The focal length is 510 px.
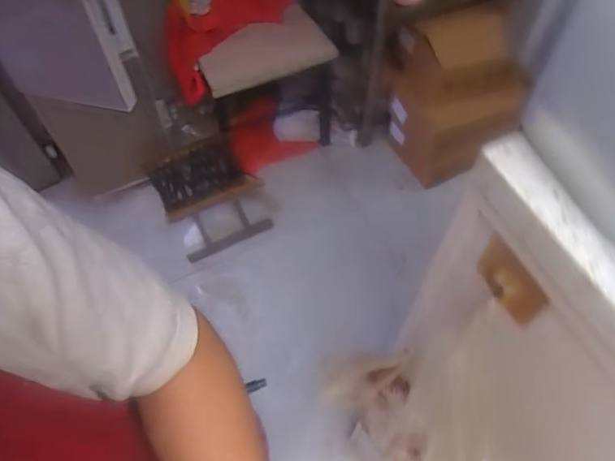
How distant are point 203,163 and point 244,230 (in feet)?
0.85

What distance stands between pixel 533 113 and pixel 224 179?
1.06 meters

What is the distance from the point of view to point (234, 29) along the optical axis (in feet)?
4.11

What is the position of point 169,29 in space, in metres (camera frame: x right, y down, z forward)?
(-0.351, -0.511, 1.285)

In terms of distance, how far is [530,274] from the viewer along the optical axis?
0.33 meters

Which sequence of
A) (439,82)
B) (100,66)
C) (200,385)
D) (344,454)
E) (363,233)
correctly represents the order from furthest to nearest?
(363,233) → (439,82) → (344,454) → (100,66) → (200,385)

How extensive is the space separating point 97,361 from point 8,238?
0.10 meters

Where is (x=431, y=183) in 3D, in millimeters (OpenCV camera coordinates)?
(377, -144, 1534)

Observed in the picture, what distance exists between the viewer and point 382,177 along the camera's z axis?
61.75 inches

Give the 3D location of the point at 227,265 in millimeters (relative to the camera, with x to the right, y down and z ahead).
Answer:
(-218, 96, 1370)

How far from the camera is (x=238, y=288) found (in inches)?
55.17

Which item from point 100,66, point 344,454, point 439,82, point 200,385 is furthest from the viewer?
point 439,82

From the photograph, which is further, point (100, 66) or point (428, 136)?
point (428, 136)

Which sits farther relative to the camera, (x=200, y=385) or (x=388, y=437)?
(x=388, y=437)

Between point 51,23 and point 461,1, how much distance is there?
94.3 cm

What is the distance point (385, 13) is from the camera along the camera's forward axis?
1338mm

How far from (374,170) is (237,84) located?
1.704ft

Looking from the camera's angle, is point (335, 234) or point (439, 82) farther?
point (335, 234)

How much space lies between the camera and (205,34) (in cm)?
122.9

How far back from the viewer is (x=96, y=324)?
290mm

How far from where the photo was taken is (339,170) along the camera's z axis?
1585mm

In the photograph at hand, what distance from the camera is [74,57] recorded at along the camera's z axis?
100.9cm

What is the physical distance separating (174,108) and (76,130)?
0.947 ft
